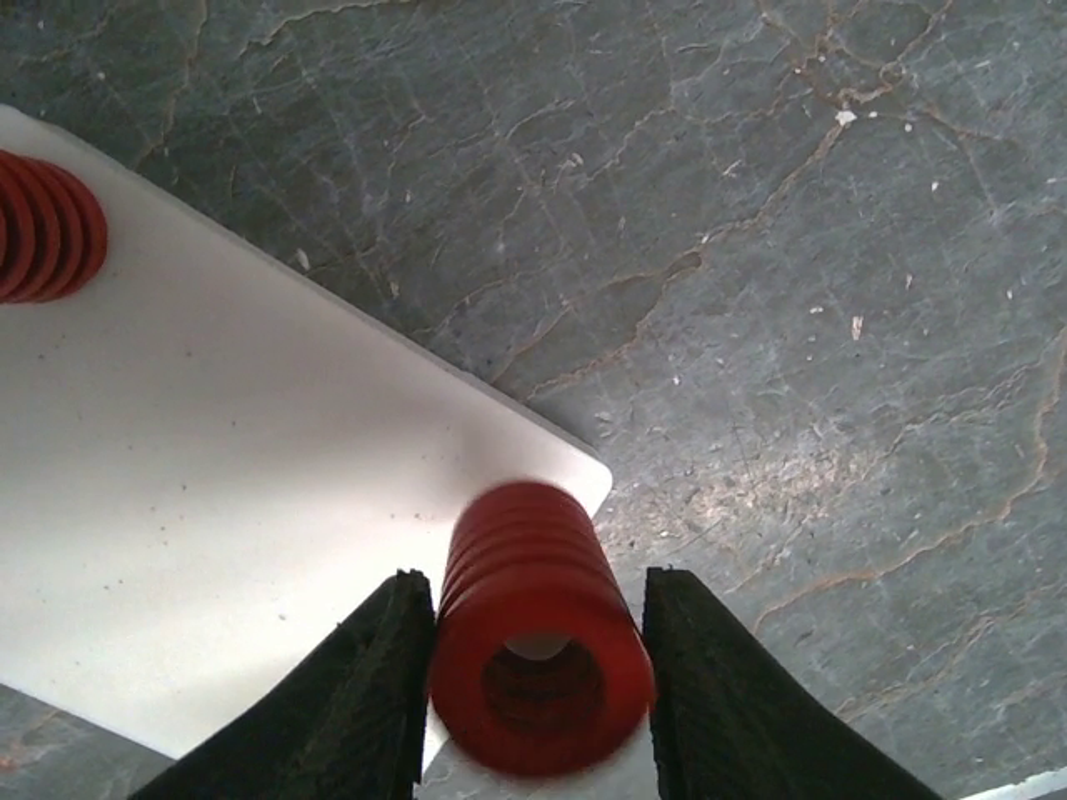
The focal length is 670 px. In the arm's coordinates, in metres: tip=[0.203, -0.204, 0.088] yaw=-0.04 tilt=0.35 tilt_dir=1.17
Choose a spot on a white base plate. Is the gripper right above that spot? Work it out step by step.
White base plate: at (230, 450)
Going straight down, the gripper lands at: (558, 655)
Gap right in the image ≈ -0.068 m
Gap up in the image ≈ 0.021 m
Image right, in the arm's axes = (cos(yaw), sin(yaw)) = (cos(-0.04), sin(-0.04)) = (0.999, -0.040)
Image up, in the arm's axes = (-sin(yaw), cos(yaw)) = (0.040, 0.999)
Move = gap right × image right + gap up × image up = -0.068 × (0.999, -0.040) + 0.021 × (0.040, 0.999) = (-0.067, 0.024) m
Target = tip + move = (0.203, -0.204) + (-0.067, 0.024) = (0.136, -0.180) m
Length of the move = √((-0.067)² + 0.024²) = 0.071 m
Lined up (within 0.02 m)? 0.071 ≥ 0.02, so no
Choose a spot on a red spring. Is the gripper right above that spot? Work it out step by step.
Red spring: at (54, 225)
Going straight down, the gripper lands at: (558, 655)
Gap right in the image ≈ -0.090 m
Gap up in the image ≈ 0.068 m
Image right, in the arm's axes = (cos(yaw), sin(yaw)) = (cos(-0.04), sin(-0.04)) = (0.999, -0.040)
Image up, in the arm's axes = (-sin(yaw), cos(yaw)) = (0.040, 0.999)
Move = gap right × image right + gap up × image up = -0.090 × (0.999, -0.040) + 0.068 × (0.040, 0.999) = (-0.087, 0.072) m
Target = tip + move = (0.203, -0.204) + (-0.087, 0.072) = (0.116, -0.132) m
Length of the move = √((-0.087)² + 0.072²) = 0.113 m
Lined up (within 0.02 m)? 0.113 ≥ 0.02, so no
